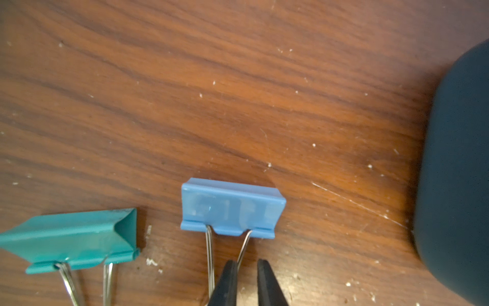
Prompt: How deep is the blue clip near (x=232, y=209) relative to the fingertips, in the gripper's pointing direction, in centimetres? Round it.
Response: ~1 centimetre.

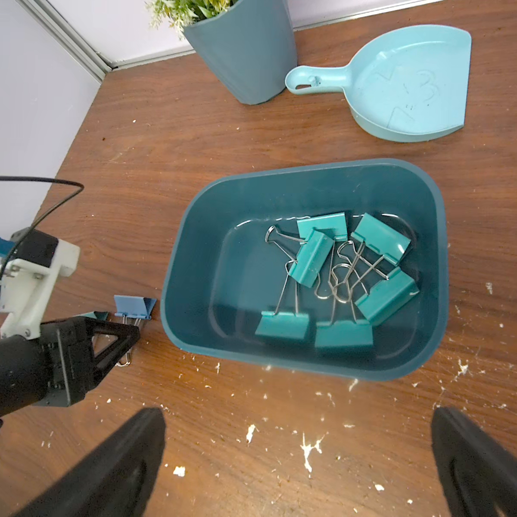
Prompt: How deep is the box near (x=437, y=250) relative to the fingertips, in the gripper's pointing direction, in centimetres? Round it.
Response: ~13 centimetres.

